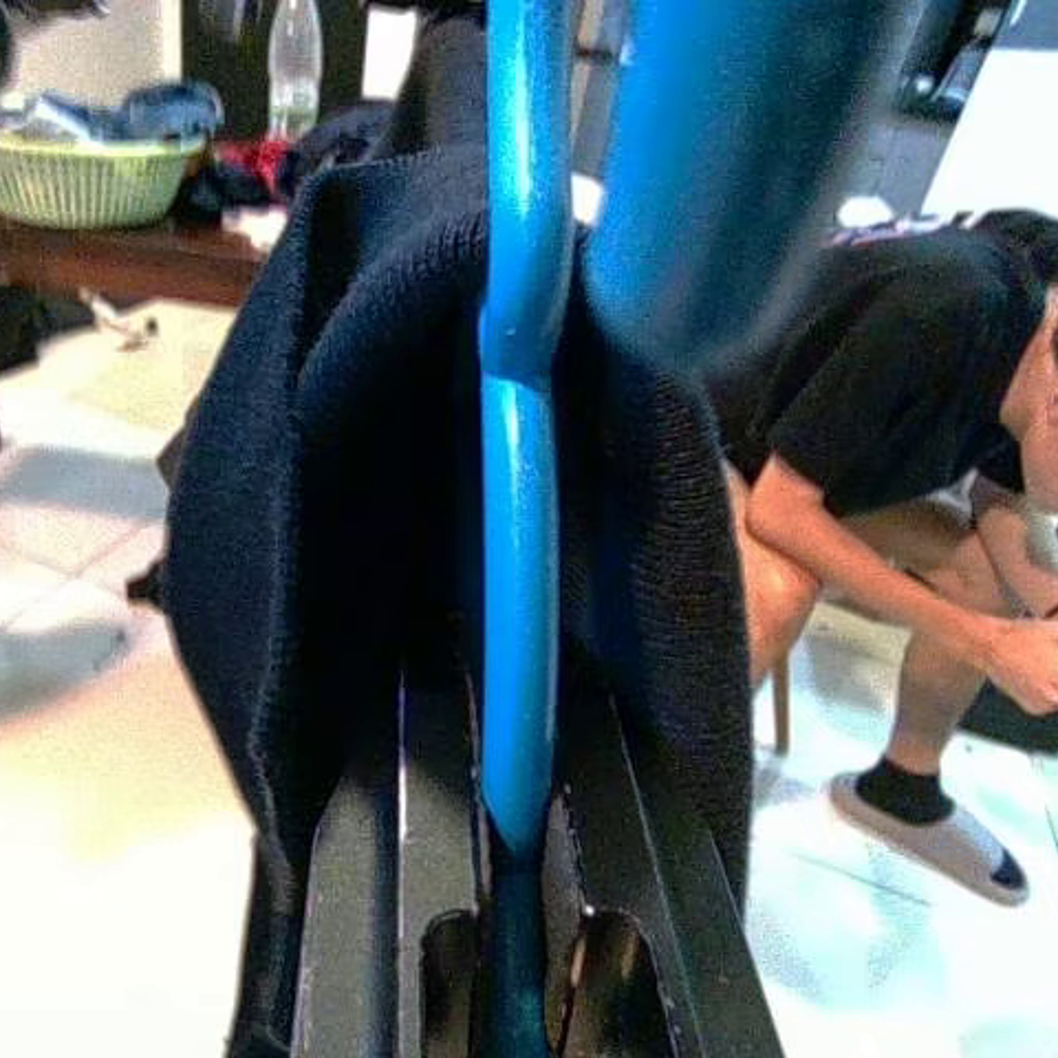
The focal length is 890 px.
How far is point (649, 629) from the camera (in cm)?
8.8
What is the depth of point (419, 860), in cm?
6.4
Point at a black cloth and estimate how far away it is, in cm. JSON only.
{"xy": [878, 395], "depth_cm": 82.2}
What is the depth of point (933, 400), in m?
0.82
